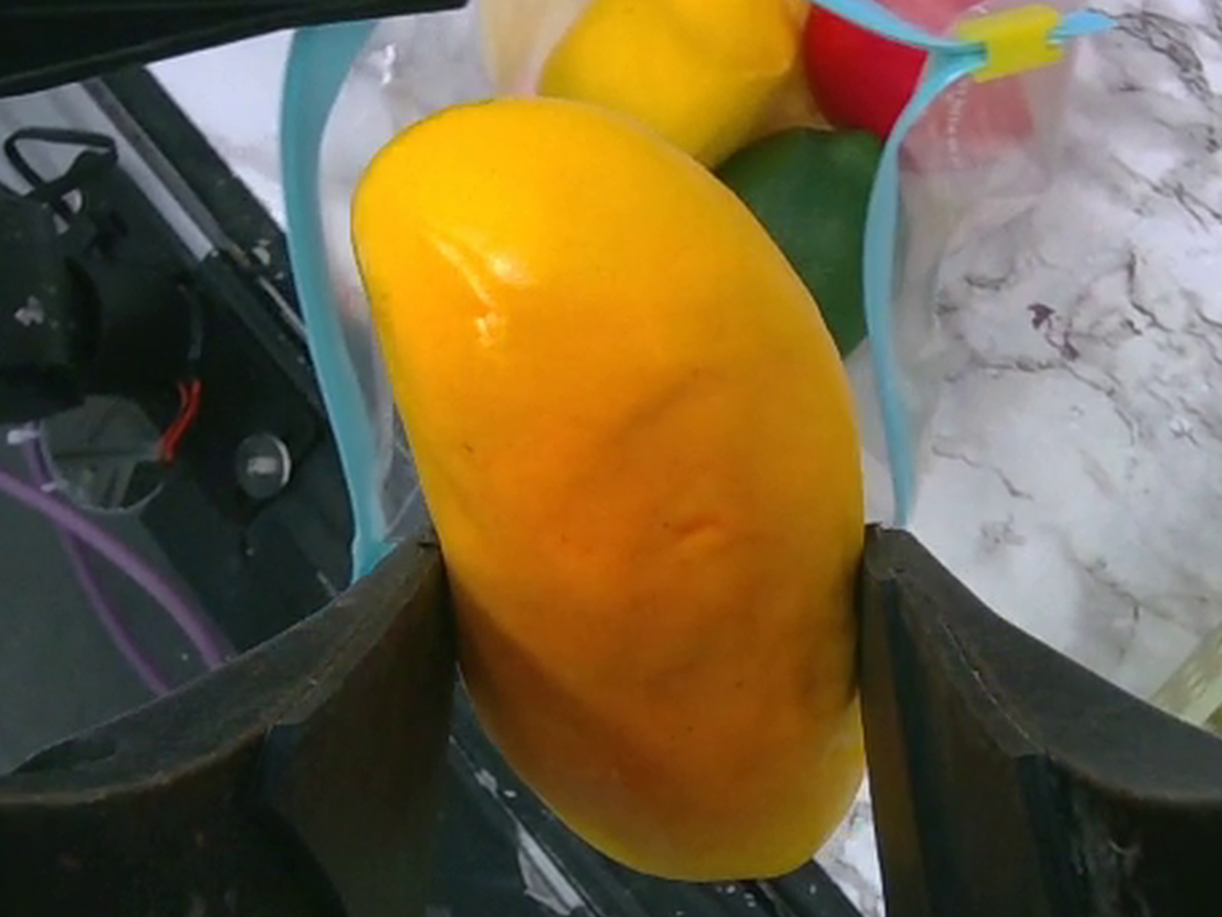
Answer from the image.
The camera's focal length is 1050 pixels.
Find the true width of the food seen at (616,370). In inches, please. 2.0in
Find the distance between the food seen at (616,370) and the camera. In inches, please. 4.3in
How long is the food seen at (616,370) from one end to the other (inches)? 4.2in
